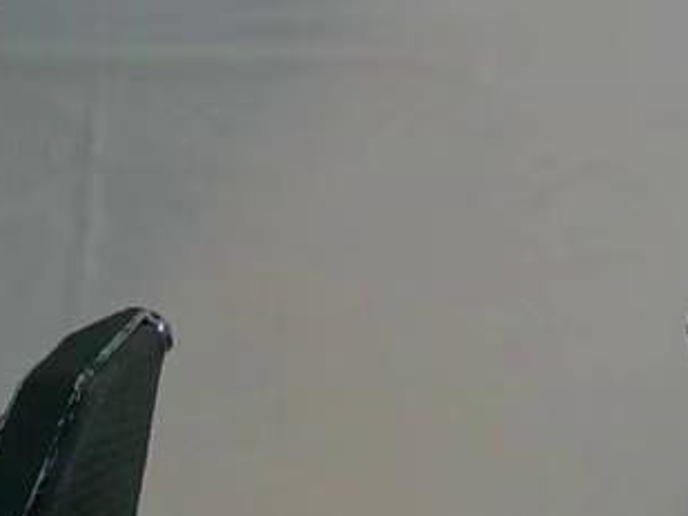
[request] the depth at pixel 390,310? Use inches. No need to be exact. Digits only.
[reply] 19
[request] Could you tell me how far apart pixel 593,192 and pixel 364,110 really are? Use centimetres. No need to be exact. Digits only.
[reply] 16
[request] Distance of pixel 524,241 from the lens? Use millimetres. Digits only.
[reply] 498
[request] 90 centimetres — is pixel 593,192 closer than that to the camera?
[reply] Yes.
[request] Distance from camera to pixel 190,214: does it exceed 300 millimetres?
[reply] Yes.
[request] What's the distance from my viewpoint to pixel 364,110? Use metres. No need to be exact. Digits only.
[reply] 0.60
